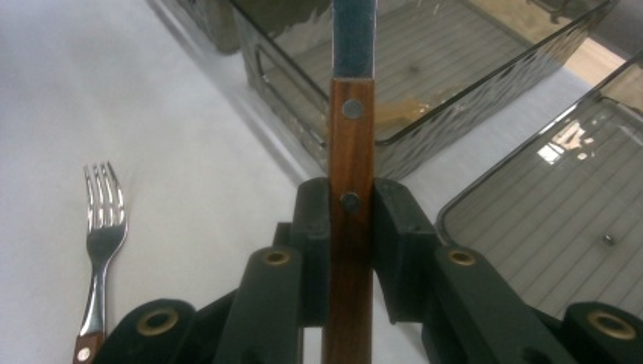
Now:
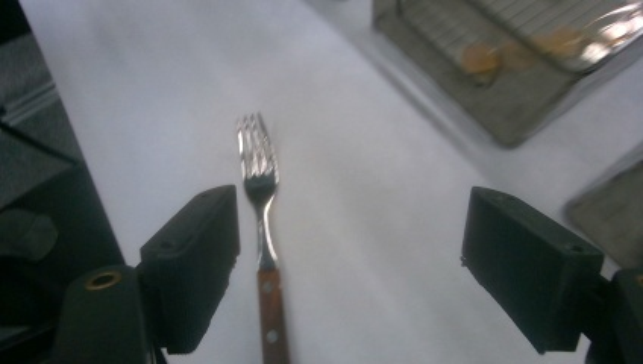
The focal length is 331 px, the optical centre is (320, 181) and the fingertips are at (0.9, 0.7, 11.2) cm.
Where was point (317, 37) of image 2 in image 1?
[194, 90]
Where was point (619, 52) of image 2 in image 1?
[417, 126]
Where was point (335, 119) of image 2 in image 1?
[197, 170]
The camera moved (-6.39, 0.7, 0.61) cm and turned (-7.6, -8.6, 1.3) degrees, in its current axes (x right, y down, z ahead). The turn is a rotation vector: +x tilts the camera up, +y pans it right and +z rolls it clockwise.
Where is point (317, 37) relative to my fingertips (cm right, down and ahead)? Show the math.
Match in image 1: (194, 90)
Lens distortion: small
Corrected for the turn = (194, 90) rotated by (7.6, 8.6, -1.3) degrees = (241, 48)
Disparity in x = 241 − 317 = -76 px
Pixels from centre = 241 − 320 = -79 px
Depth = (focal length × move right − pixels from centre × move ahead) ÷ disparity = (331 × (-6.39) − (-79) × 0.61) ÷ (-76) = (-2115.09 − (-48.19)) ÷ (-76) = -2066.9 ÷ (-76) = 27.2 cm
Right of the camera ≈ -0.3 cm
Down from the camera ≈ -12.0 cm
From the fingertips = (right, down, depth) − fingertips = (-0.3, -12.0, 27.2) − (0.9, 0.7, 11.2) = (-1.2, -12.7, 16.0) cm
Is that point where the fingertips would close? no
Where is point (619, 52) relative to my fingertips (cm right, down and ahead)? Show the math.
Match in image 1: (417, 126)
Lens distortion: small
Corrected for the turn = (417, 126) rotated by (7.6, 8.6, -1.3) degrees = (476, 72)
Disparity in x = 476 − 619 = -143 px
Pixels from centre = 476 − 320 = 156 px
Depth = (focal length × move right − pixels from centre × move ahead) ÷ disparity = (331 × (-6.39) − 156 × 0.61) ÷ (-143) = (-2115.09 − 95.16) ÷ (-143) = -2210.25 ÷ (-143) = 15.5 cm
Right of the camera = (x − centre x) × depth ÷ focal length = (619 − 320) × 15.5 ÷ 331 = 14.0 cm
Down from the camera = (y − centre y) × depth ÷ focal length = (52 − 181) × 15.5 ÷ 331 = -6.0 cm
From the fingertips = (right, down, depth) − fingertips = (14.0, -6.0, 15.5) − (0.9, 0.7, 11.2) = (13.1, -6.7, 4.3) cm
Is that point where the fingertips would close? no
